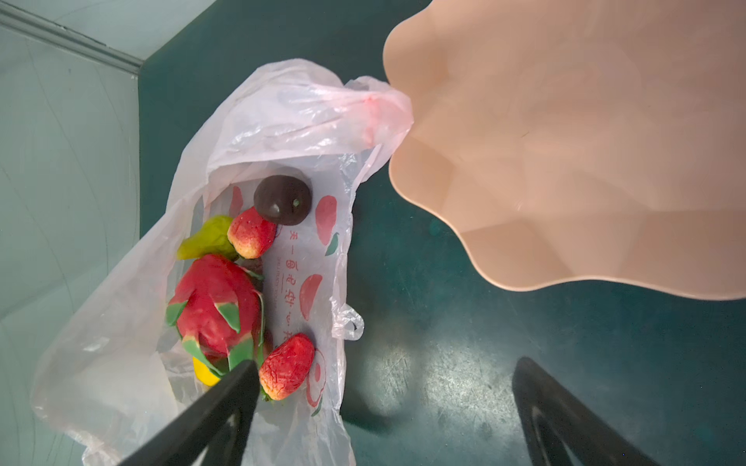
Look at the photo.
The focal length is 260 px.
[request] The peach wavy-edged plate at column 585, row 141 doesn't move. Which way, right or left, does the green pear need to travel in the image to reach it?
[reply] Right.
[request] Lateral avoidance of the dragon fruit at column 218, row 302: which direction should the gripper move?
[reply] Right.
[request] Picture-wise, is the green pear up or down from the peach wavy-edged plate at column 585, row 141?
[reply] Down.
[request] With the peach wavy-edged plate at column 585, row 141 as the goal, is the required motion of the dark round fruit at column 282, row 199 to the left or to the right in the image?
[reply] Right.
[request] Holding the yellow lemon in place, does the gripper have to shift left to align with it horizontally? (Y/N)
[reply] Y.
